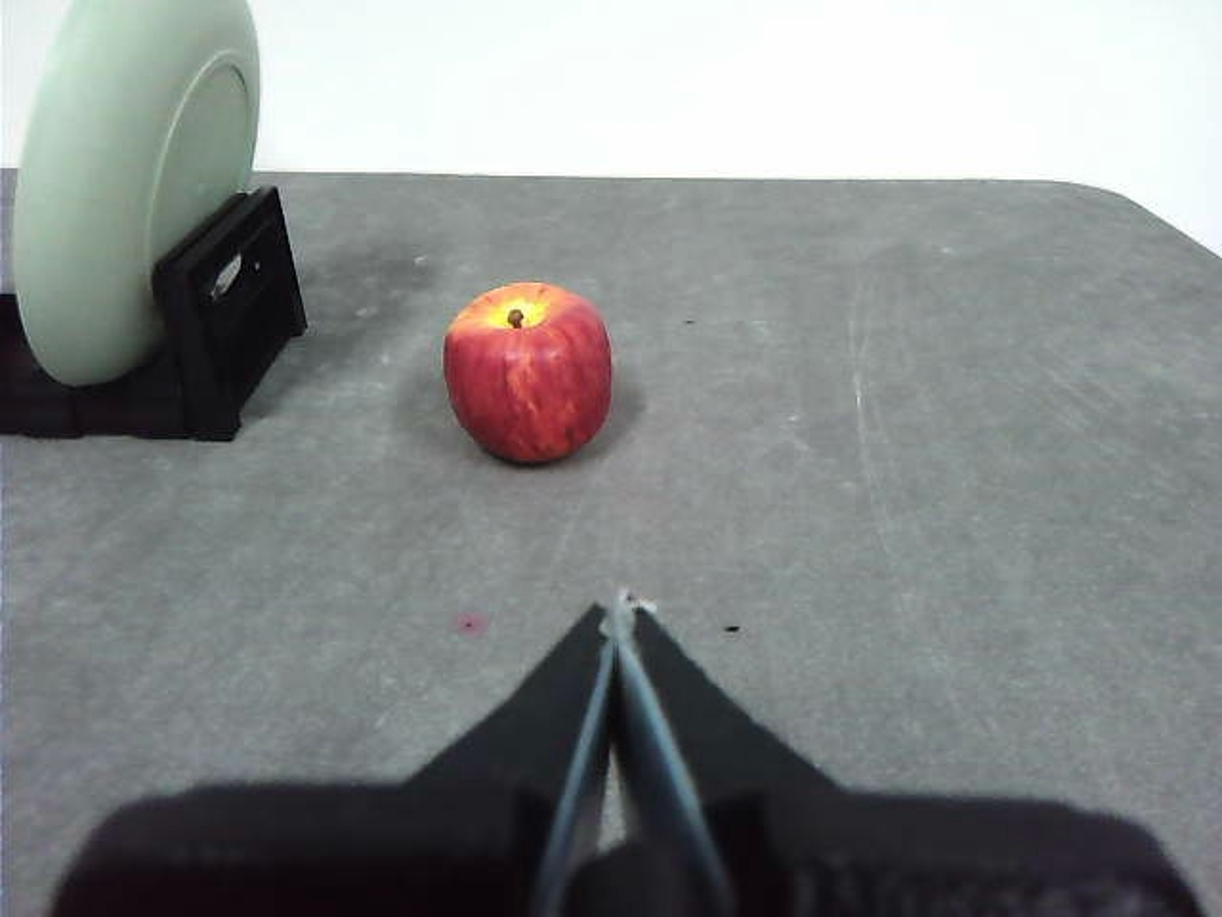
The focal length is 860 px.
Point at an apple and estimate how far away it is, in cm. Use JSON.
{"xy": [529, 373], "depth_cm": 33.4}
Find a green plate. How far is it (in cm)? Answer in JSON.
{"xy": [125, 182], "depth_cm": 31.0}
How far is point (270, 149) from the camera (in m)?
0.714
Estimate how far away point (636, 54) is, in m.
0.671
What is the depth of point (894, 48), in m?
0.667
